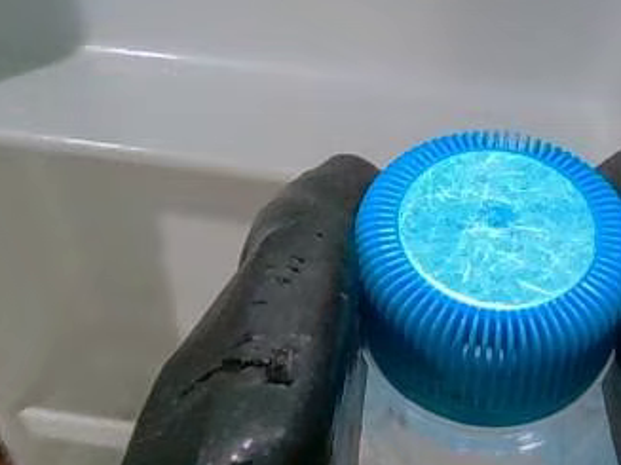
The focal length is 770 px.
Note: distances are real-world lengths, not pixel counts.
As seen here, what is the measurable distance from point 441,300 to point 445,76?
26.0 centimetres

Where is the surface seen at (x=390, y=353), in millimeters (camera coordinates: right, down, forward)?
(8, 12, 79)

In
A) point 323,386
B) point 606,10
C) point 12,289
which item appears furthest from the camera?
point 12,289

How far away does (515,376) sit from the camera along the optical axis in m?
0.073

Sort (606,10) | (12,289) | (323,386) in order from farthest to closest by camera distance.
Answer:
1. (12,289)
2. (606,10)
3. (323,386)

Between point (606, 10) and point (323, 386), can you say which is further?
point (606, 10)

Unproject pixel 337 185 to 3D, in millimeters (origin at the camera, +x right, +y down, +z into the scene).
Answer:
(3, -5, 88)

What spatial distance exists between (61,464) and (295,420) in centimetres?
50.8

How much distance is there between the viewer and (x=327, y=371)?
2.52 inches

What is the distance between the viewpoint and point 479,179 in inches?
3.29

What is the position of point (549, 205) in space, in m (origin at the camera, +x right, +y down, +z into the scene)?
(0.025, -0.003, 0.079)

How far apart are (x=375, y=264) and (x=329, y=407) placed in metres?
0.019

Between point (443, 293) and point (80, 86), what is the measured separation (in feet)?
0.974

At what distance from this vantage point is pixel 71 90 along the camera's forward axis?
0.339m

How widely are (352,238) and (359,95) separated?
0.250 metres

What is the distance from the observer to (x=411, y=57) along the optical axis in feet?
1.050

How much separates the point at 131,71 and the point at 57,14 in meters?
0.046

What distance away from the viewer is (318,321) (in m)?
0.067

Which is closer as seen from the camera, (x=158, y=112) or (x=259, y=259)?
(x=259, y=259)

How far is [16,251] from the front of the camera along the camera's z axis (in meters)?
0.436

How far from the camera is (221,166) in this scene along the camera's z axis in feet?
1.002

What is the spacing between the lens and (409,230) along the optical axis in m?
0.079

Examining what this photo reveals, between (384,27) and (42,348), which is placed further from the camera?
(42,348)
